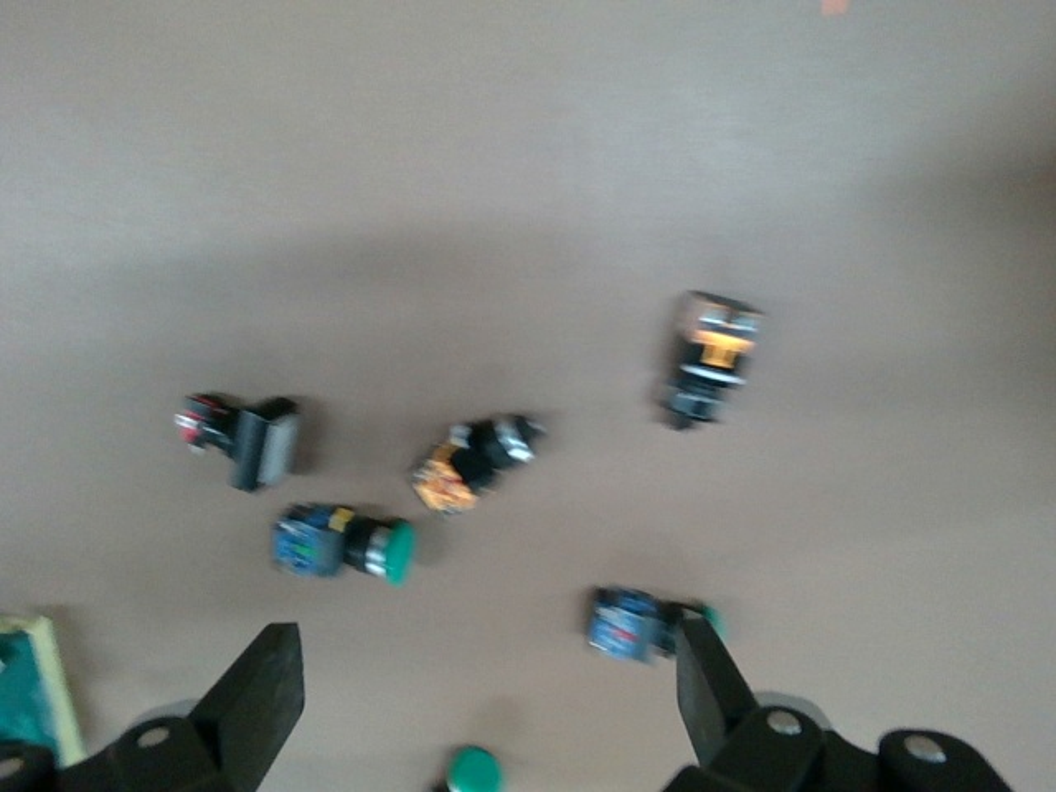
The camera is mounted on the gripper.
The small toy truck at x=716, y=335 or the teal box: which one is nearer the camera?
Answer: small toy truck
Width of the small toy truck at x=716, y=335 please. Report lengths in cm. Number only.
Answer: 3.7
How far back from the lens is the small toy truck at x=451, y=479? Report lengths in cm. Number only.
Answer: 36.6
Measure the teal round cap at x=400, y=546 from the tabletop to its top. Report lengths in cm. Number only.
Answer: 3.1
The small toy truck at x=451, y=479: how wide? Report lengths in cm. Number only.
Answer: 4.0
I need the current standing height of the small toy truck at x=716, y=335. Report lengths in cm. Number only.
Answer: 3.5
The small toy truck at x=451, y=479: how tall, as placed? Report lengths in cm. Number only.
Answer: 2.6
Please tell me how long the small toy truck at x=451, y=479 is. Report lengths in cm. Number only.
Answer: 7.6
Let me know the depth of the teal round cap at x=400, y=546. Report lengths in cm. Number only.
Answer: 38.5
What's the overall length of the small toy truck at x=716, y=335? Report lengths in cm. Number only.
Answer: 6.8
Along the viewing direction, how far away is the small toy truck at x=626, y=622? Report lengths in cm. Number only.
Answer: 39.1
